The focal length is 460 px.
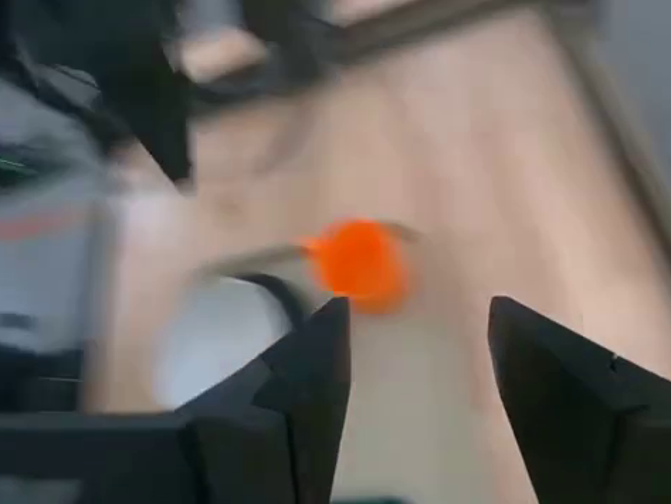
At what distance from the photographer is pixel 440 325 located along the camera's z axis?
50.3cm

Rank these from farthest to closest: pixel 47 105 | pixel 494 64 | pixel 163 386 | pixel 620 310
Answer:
pixel 47 105 > pixel 494 64 > pixel 163 386 > pixel 620 310

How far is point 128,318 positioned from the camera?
0.685m

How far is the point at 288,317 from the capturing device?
540 millimetres

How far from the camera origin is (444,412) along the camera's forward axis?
0.468 meters

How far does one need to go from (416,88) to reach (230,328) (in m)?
0.423

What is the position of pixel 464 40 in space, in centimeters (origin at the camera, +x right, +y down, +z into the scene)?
(19.3, -31.5, 66.6)

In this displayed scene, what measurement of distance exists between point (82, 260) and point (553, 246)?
2.313 ft

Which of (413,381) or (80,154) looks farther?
(80,154)

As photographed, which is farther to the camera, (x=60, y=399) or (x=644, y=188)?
(x=60, y=399)

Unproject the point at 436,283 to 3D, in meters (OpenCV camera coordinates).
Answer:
(0.118, 0.036, 0.525)

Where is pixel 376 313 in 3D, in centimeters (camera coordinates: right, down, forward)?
(4.6, 6.7, 50.0)

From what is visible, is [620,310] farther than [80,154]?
No

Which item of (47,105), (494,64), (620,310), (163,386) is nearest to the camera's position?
(620,310)

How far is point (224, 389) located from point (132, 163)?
850 mm

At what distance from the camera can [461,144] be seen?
1.953 ft

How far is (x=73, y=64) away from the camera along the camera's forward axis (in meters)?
0.199

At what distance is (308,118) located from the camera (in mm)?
715

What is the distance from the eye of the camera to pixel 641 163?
0.487m

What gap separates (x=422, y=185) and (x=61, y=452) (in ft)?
1.906

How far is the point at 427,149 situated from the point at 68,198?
64.2 cm

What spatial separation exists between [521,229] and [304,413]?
509 mm

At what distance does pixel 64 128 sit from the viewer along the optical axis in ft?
2.531
